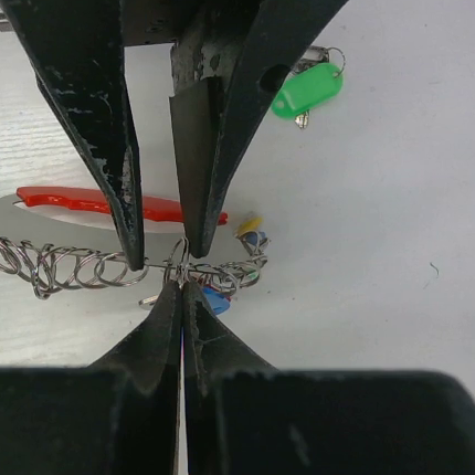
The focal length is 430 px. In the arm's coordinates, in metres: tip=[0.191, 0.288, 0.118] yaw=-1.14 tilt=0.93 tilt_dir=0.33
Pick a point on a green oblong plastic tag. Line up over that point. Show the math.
Green oblong plastic tag: pixel (317, 84)
Going straight down, the gripper lands at: (160, 274)
Gap right in the image ~ 0.095 m
Gap up in the image ~ 0.116 m
Image right, in the arm's axes = (cos(yaw), sin(yaw)) = (cos(-1.14), sin(-1.14)) = (0.418, -0.909)
Image up, in the arm's axes = (-sin(yaw), cos(yaw)) = (0.909, 0.418)
Move = gap right * image right + gap up * image up = 0.095 * (0.418, -0.909) + 0.116 * (0.909, 0.418) = (0.145, -0.038) m
New position = tip + move = (0.191, 0.288) + (0.145, -0.038) = (0.336, 0.250) m
Distance to move = sqrt(0.145**2 + (-0.038)**2) = 0.150 m
Lined up before the move (within 0.02 m)? 0.150 >= 0.02, so no
